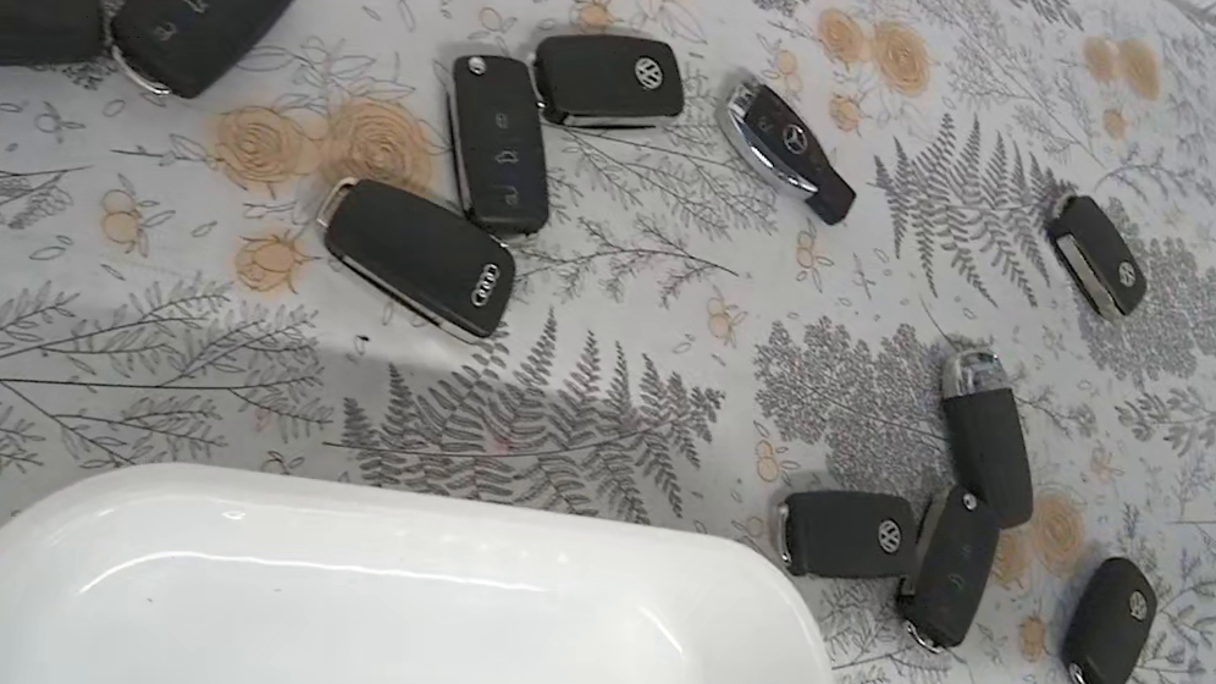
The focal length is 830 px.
[INFO] object width the black flip car key at <409, 244>: 35 millimetres
[INFO] the black flip car key at <409, 244> longest visible dimension: 68 millimetres
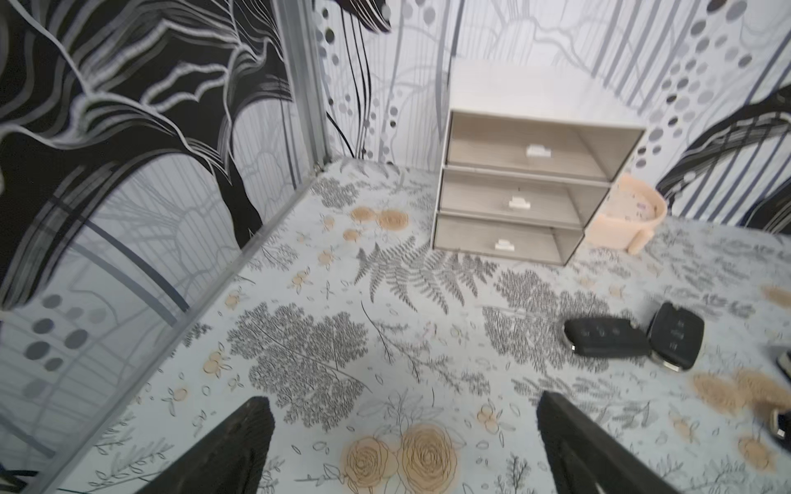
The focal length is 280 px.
[INFO] object width the car key at <600, 336>: 35 millimetres
[INFO] the car key at <600, 336> longest visible dimension: 69 millimetres
